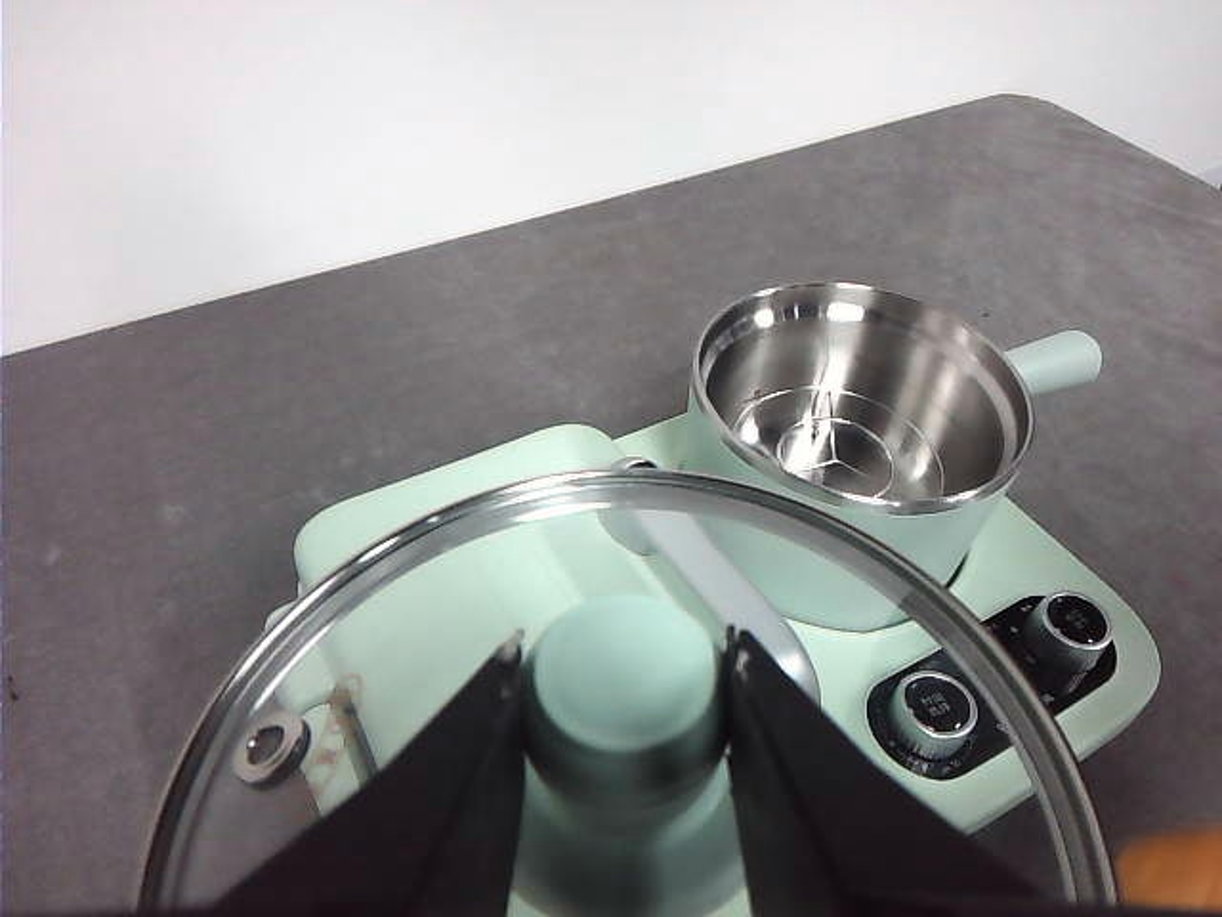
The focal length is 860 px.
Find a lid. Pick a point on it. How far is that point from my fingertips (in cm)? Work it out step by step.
Where the fingertips would meet: at (631, 667), depth ≈ 12.3 cm
Lid: at (600, 669), depth ≈ 11.6 cm
Ahead = object depth - fingertip depth = 11.6 - 12.3 = -0.7 cm
Right of the fingertips ≈ -0.4 cm
Down from the fingertips ≈ -0.1 cm
Straight-line distance = √(ahead² + right² + down²) = √((-0.7)² + (-0.4)² + (-0.1)²) = 0.8 cm
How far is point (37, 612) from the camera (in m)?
0.46
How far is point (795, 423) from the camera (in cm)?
46.8
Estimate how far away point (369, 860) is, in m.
0.07
